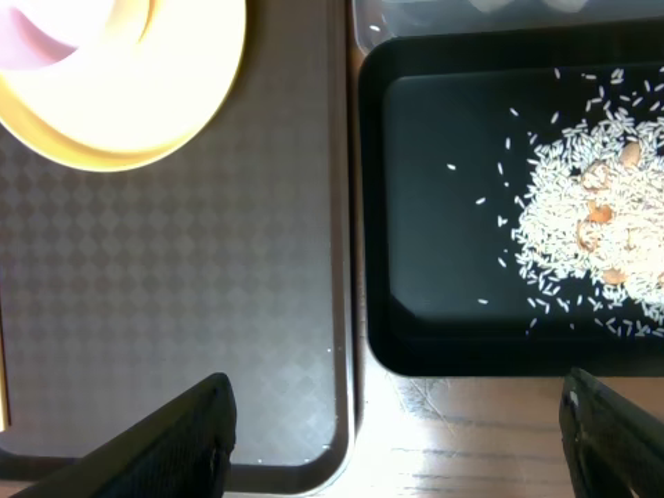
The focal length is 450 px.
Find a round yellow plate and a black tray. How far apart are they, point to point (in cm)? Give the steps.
Round yellow plate: at (105, 112), depth ≈ 29.3 cm
Black tray: at (443, 83), depth ≈ 27.5 cm
Gap in the image plane ≈ 22.0 cm
Depth gap = 29.3 − 27.5 = 1.8 cm
Total distance = √(gap in the image plane² + depth gap²) = √(22.0² + 1.8²) = 22.1 cm
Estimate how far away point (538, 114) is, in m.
0.27
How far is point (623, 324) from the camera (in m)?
0.28
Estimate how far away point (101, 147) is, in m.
0.29
